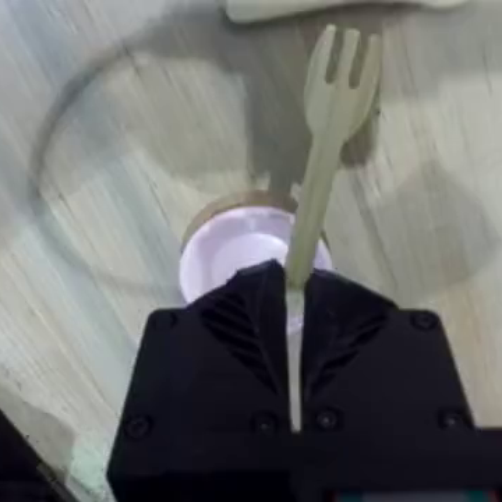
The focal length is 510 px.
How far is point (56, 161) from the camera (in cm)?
24.4
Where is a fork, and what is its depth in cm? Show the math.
Location: (339, 98)
Opposite edges: (290, 285), (354, 29)
Apparent span = √((354 - 290)² + (285 - 29)²) = 264 px
True span ≈ 9.7 cm
Distance from the camera = focal length × true span / apparent span = 510 × 9.7 / 264 = 18.7 cm
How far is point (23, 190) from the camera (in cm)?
24.9
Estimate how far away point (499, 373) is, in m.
0.314
